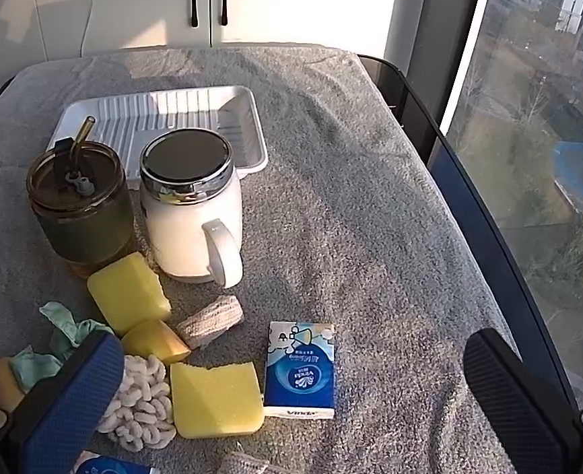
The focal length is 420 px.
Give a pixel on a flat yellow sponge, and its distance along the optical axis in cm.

(216, 399), 27.6 centimeters

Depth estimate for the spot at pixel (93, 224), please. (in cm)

Approx. 30.4 centimeters

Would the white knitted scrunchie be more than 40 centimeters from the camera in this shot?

No

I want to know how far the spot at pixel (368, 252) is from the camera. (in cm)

Approx. 41.1 centimeters

